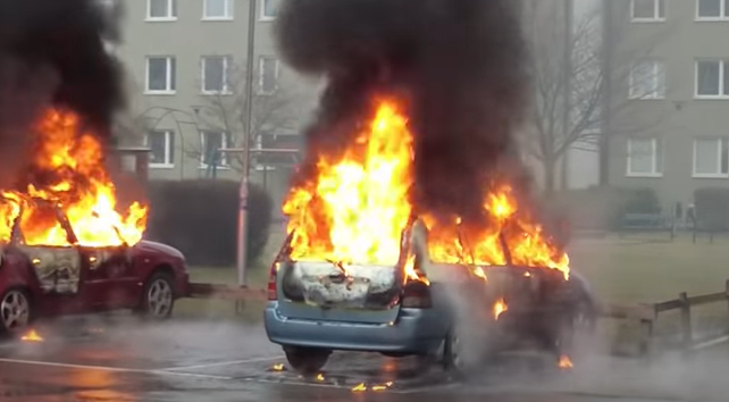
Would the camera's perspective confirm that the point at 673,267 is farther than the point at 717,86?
Yes

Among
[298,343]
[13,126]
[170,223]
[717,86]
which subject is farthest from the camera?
[170,223]

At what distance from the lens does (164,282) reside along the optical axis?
19.5 meters

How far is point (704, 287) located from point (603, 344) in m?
6.01

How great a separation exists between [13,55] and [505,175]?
696 cm

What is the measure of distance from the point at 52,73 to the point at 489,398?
9738 millimetres

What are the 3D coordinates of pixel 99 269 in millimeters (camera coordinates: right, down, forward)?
(-2998, 776, 18304)

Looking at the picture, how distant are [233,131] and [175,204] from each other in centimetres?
1277

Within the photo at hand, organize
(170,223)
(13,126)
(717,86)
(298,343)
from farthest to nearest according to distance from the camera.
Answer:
(170,223) > (13,126) > (717,86) > (298,343)

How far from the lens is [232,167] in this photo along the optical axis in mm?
42780

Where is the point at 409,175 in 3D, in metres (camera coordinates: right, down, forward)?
(0.43, -0.24, 15.37)

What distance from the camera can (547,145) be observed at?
59.1ft

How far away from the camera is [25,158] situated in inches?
792

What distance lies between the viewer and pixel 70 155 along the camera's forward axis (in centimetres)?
2077

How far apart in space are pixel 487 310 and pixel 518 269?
676 millimetres

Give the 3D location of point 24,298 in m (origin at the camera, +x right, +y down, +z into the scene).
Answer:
(-3.62, 1.03, 17.23)

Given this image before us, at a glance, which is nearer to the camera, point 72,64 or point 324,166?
point 324,166

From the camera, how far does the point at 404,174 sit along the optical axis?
1536cm

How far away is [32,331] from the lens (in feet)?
57.3

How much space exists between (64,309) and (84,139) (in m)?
3.95

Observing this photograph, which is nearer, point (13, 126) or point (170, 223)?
point (13, 126)

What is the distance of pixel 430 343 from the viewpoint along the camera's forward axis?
45.4 feet

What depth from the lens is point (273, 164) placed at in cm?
3715
